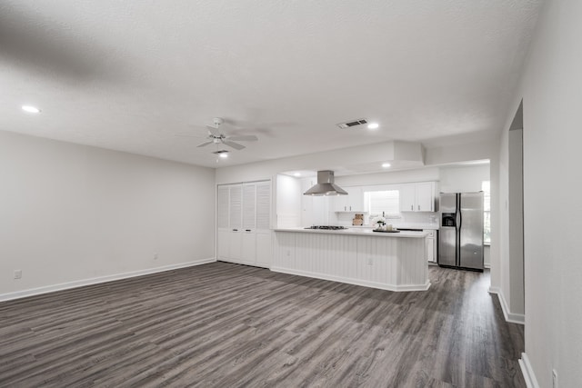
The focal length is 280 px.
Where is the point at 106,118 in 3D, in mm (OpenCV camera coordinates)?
(-2455, -1006, 3695)

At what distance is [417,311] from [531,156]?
250 centimetres

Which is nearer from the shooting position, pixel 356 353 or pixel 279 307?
pixel 356 353

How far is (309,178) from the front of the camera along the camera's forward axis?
23.9 ft

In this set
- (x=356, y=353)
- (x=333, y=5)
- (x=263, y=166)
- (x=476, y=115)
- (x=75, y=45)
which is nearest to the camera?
(x=333, y=5)

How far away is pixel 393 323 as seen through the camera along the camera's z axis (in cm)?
330

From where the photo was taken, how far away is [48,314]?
363 centimetres

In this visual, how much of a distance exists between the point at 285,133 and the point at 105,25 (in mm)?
2732

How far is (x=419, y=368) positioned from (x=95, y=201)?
5797 millimetres

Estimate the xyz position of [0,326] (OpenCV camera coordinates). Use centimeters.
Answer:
(-341, 156, 326)

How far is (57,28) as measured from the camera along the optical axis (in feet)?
6.21

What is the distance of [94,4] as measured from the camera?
65.8 inches

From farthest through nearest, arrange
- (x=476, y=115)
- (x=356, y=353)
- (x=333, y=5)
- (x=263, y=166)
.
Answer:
(x=263, y=166)
(x=476, y=115)
(x=356, y=353)
(x=333, y=5)

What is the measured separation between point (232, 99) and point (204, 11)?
1.33 metres

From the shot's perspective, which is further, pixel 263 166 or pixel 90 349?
pixel 263 166

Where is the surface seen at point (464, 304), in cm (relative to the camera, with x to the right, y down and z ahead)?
(248, 159, 396)

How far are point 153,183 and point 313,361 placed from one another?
5.27 meters

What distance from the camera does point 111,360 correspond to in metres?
2.51

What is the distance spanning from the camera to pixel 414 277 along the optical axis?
15.6ft

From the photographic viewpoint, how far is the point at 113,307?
12.7 ft

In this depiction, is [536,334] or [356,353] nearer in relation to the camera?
[536,334]

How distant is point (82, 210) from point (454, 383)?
602 cm

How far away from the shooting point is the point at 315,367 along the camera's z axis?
239 cm
